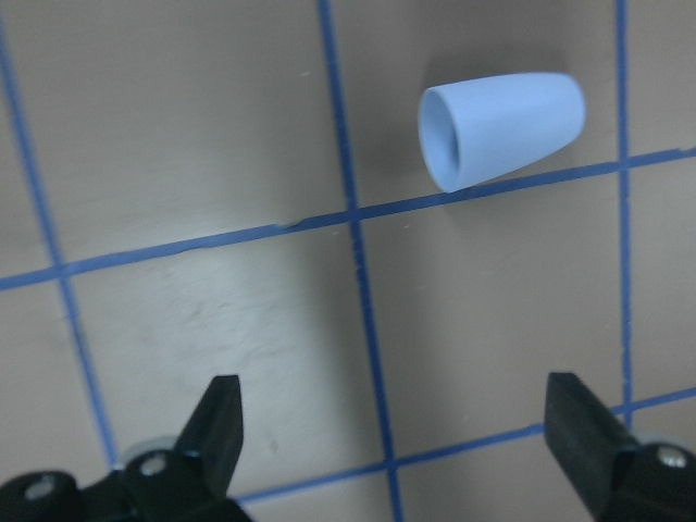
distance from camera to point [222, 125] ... 0.396 meters
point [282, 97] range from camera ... 0.397 meters
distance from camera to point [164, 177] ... 0.399 meters
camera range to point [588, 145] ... 0.435 meters
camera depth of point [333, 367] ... 0.453 meters
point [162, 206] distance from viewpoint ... 0.404 meters
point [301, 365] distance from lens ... 0.448 meters
